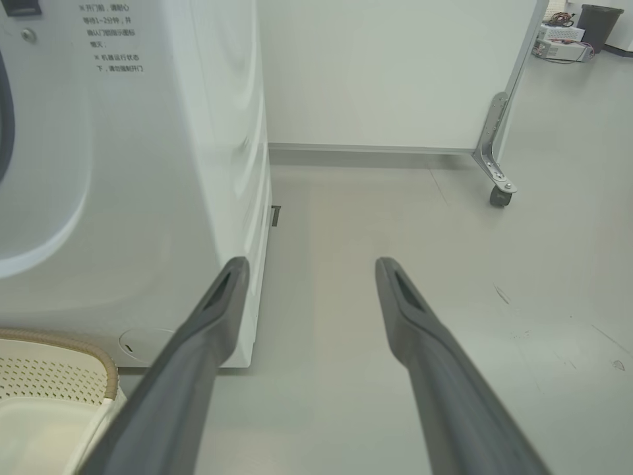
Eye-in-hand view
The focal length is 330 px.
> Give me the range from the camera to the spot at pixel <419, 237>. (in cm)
Around 74.9 centimetres
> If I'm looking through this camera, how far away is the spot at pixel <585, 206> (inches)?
Around 33.7 inches
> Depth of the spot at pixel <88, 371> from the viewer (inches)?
Around 14.4 inches
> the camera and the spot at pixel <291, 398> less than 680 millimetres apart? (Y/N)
Y
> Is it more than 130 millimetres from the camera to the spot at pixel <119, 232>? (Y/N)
Y
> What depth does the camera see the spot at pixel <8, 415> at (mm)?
Around 394 millimetres
